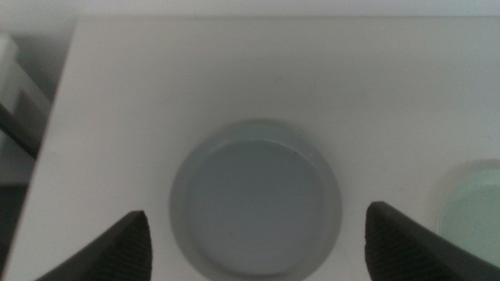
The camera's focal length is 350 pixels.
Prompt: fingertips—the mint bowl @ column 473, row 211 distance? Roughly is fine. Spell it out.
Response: Thirty-seven centimetres

